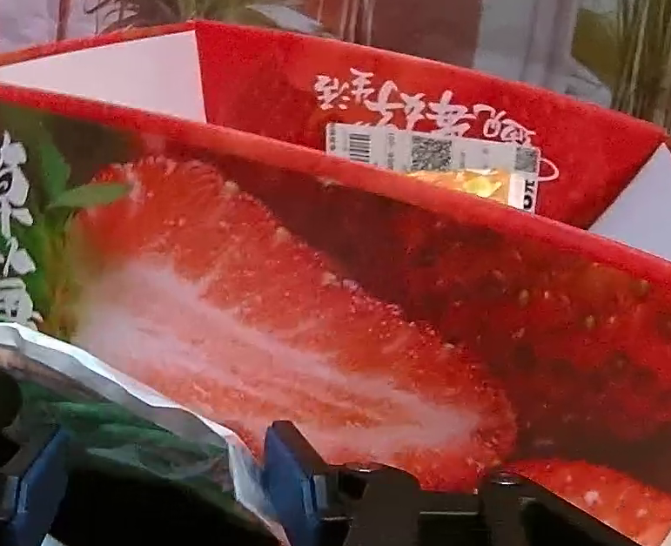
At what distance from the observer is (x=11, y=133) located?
0.202 meters

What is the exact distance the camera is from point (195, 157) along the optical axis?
180 mm

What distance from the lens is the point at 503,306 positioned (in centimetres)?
16.4

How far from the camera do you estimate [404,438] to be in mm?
190

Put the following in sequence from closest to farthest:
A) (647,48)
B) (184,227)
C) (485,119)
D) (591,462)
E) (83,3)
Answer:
(591,462) → (184,227) → (485,119) → (647,48) → (83,3)

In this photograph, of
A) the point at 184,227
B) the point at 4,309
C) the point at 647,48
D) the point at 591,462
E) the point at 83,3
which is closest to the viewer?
the point at 591,462

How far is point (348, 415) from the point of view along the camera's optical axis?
7.65 inches

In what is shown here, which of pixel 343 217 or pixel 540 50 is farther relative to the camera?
pixel 540 50

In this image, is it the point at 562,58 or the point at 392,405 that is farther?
the point at 562,58

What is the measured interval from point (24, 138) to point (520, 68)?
538 millimetres

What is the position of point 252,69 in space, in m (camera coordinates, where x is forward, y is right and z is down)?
(0.413, -0.051, -0.134)

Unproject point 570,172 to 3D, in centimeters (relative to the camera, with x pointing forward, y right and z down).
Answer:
(36.8, 14.3, -5.8)

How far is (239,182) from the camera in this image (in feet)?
0.585

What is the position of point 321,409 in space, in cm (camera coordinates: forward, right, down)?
(19.7, -0.4, 4.2)

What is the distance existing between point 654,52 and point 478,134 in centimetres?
32.4

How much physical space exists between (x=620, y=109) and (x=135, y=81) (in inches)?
18.56

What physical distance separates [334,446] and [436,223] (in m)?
0.081

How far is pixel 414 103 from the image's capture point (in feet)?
1.268

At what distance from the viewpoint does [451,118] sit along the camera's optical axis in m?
0.382

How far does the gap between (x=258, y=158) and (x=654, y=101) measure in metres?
0.549

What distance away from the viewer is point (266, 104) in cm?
41.9

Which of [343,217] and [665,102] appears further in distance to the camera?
[665,102]
